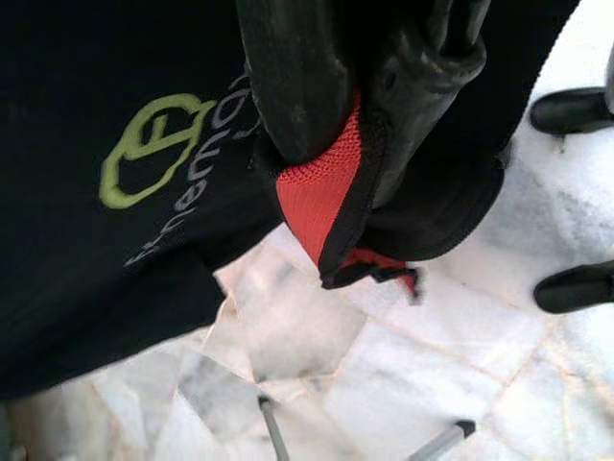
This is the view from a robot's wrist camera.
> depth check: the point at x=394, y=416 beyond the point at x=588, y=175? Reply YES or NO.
YES
